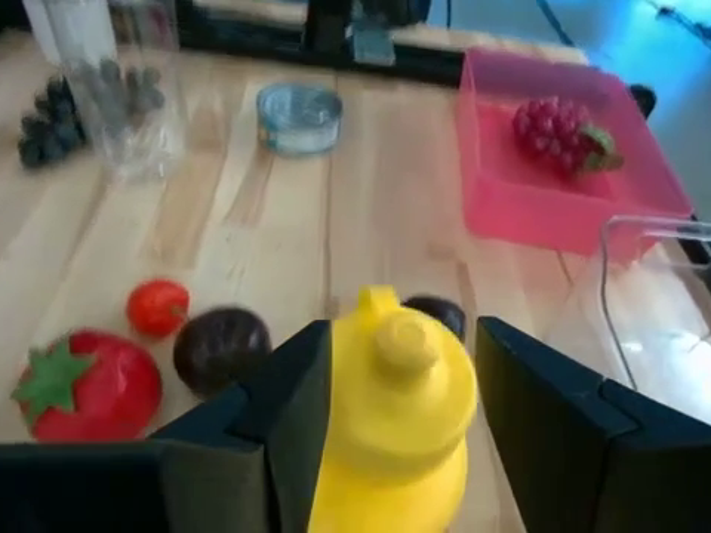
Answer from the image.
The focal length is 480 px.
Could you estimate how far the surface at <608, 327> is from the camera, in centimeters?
Maybe 37.7cm.
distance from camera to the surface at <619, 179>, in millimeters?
Roughly 494mm from the viewpoint.
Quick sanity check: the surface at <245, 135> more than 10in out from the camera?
yes
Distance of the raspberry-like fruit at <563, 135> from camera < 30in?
yes
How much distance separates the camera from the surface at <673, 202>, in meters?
Estimated at 0.410m.
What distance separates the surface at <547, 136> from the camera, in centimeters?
About 50.2cm.
